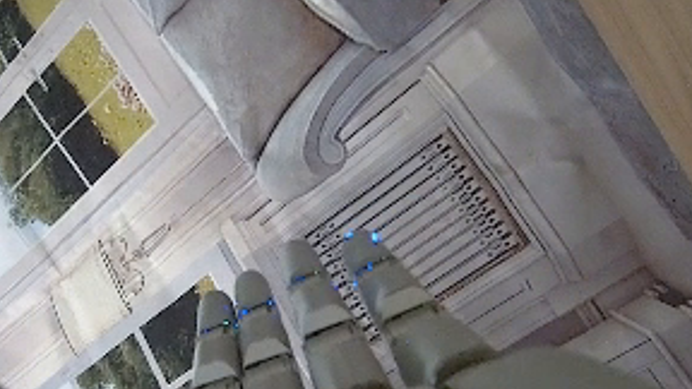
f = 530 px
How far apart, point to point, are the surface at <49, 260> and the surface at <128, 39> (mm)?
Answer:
306 millimeters.
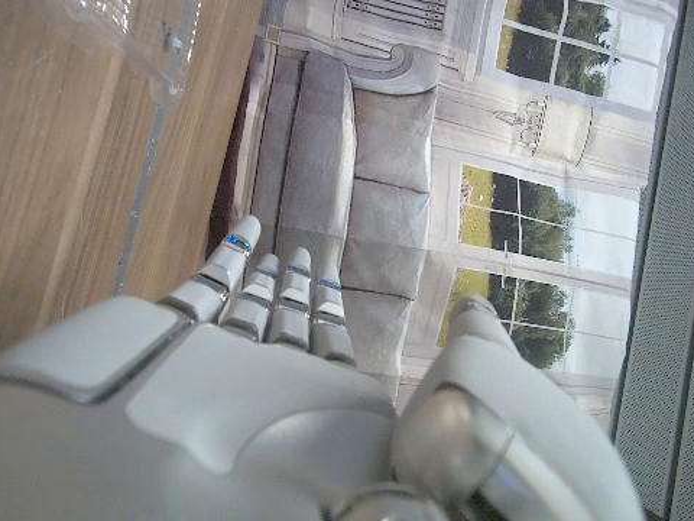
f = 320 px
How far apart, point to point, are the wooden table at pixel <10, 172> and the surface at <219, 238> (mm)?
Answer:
392 millimeters.
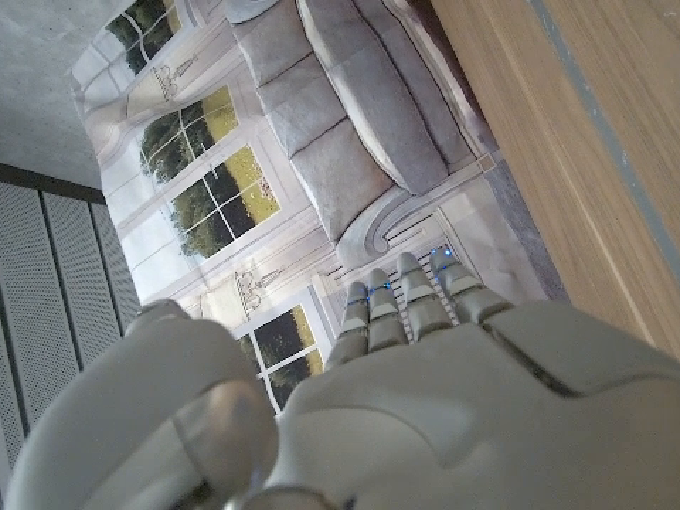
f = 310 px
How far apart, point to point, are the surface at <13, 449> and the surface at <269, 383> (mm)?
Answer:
1010 millimeters.
